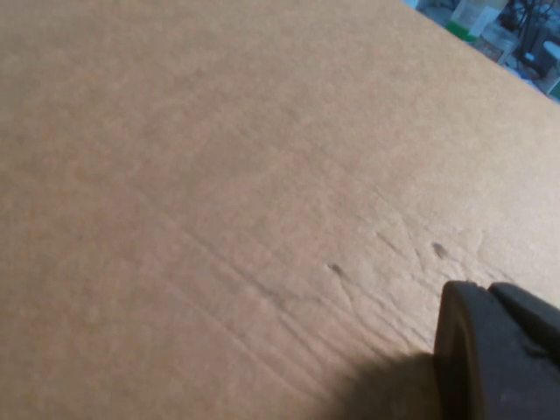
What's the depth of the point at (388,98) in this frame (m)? 0.198 metres
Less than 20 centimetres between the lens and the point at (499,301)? yes
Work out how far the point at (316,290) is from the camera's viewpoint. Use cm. 12.3 centimetres
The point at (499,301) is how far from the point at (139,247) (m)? 0.075 metres
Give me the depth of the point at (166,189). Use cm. 12.6 centimetres
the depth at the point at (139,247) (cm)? 11.3 centimetres
